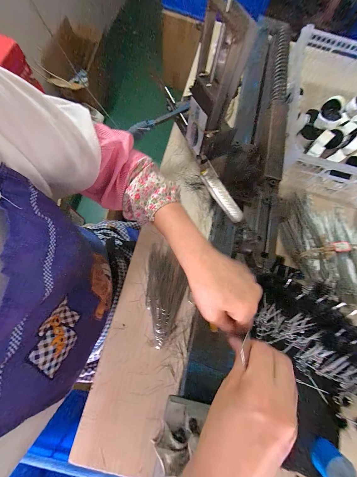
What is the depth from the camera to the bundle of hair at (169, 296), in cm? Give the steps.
Edges: (166, 245), (158, 349)
Physical size across the line of sight: about 21.9 cm
Size in the image = sqrt((166 - 158)^2 + (349 - 245)^2) = 104 px
Focal length: about 180 px
Distance from the camera = focal length * physical size / size in the image = 180 * 21.9 / 104 = 37.9 cm
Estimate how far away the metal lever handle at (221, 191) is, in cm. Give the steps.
Edges: (203, 169), (239, 222)
Physical size across the line of sight: about 8.6 cm
Size in the image = sqrt((239 - 203)^2 + (222 - 169)^2) = 64 px
Distance from the camera = focal length * physical size / size in the image = 180 * 8.6 / 64 = 24.2 cm
